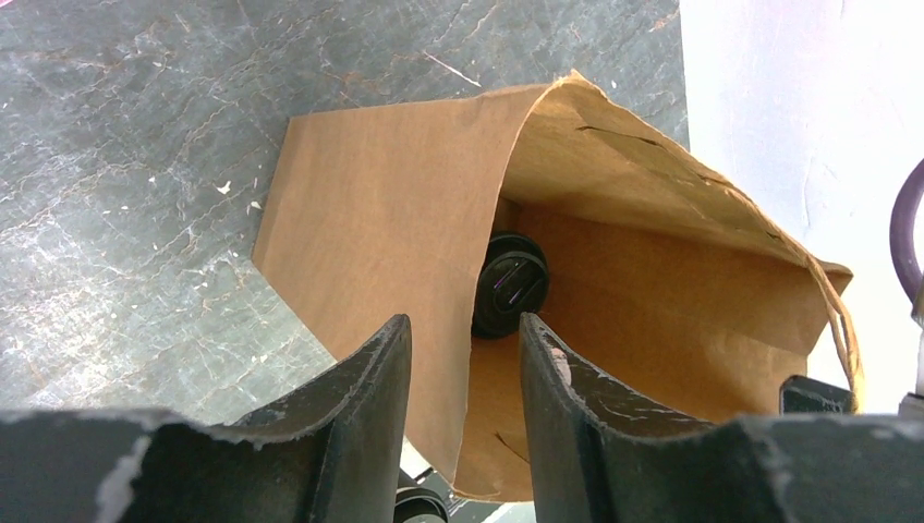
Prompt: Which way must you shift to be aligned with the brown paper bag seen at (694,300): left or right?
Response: Right

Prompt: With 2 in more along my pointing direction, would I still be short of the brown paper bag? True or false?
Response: True

